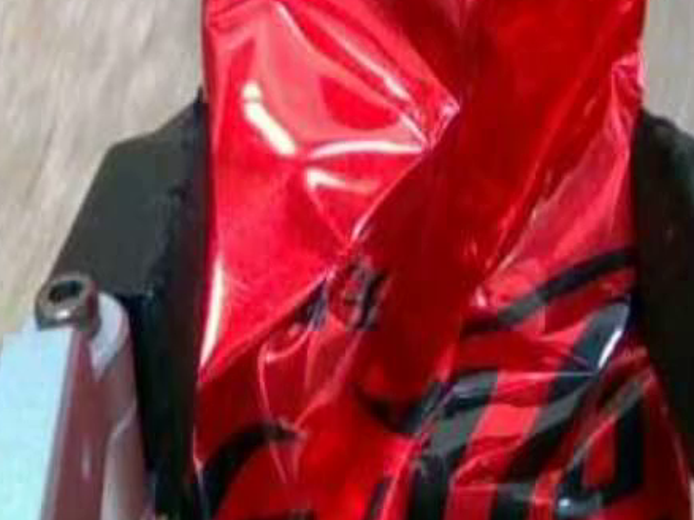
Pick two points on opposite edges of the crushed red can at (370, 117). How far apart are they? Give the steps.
Physical size ≈ 6.4 cm
Endpoints: (206, 117), (639, 117)
Size in the image = 639 - 206 = 433 px
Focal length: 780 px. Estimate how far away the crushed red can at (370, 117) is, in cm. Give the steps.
Depth = focal length · physical size / size in the image = 780 · 6.4 / 433 = 11.5 cm
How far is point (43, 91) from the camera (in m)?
0.204
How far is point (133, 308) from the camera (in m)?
0.086
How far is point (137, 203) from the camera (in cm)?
9.8
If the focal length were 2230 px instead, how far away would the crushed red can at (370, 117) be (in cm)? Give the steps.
Depth = focal length · physical size / size in the image = 2230 · 6.4 / 433 = 33.0 cm
